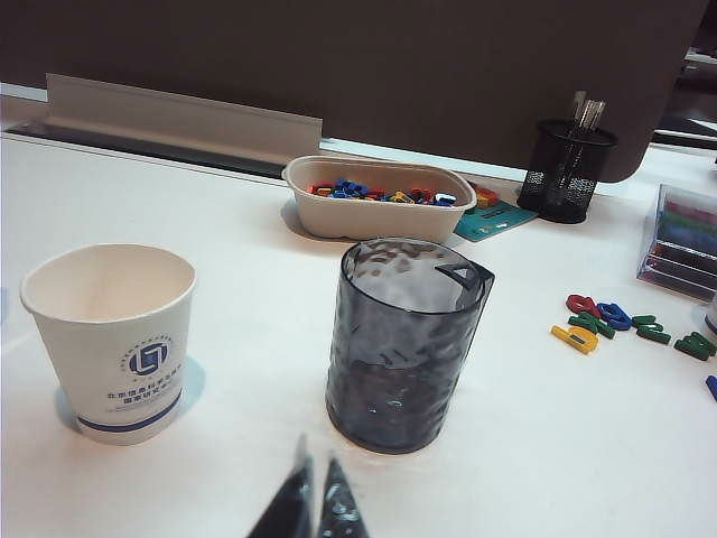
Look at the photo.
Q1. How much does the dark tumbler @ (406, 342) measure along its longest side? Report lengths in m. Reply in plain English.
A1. A ruler laid along the dark tumbler @ (406, 342) would read about 0.120 m.

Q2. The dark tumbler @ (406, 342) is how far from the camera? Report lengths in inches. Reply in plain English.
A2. Along the camera's viewing axis, the dark tumbler @ (406, 342) is 9.5 in out.

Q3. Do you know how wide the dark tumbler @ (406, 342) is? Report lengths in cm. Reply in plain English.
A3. The physical width of the dark tumbler @ (406, 342) comes out to 7.1 cm.

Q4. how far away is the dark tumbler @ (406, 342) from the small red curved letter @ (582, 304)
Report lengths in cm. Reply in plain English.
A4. The small red curved letter @ (582, 304) and the dark tumbler @ (406, 342) sit about 25.9 cm from each other.

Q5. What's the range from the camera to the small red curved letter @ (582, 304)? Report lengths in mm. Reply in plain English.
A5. The small red curved letter @ (582, 304) sits 439 mm from the camera.

